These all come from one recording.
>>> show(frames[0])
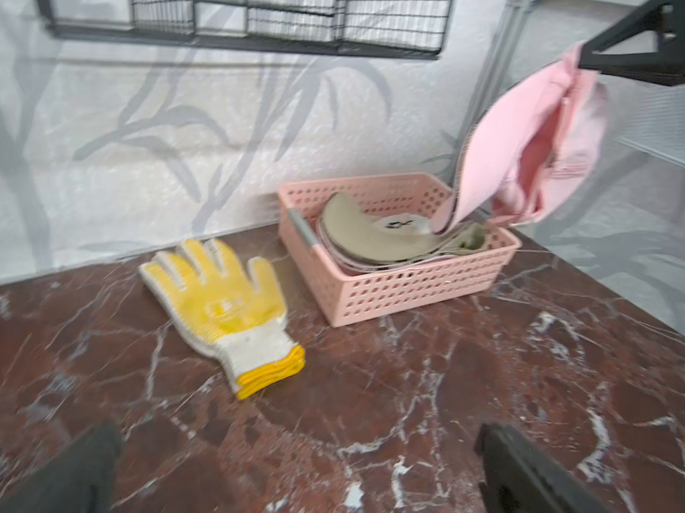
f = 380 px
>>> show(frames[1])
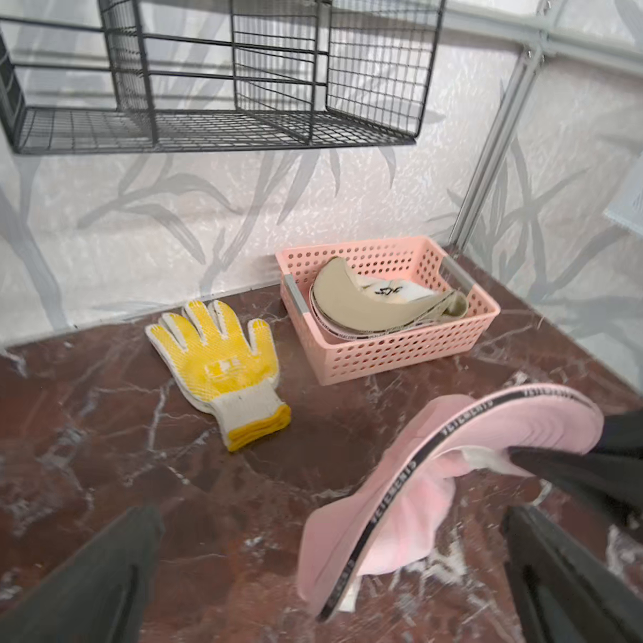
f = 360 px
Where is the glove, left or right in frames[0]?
left

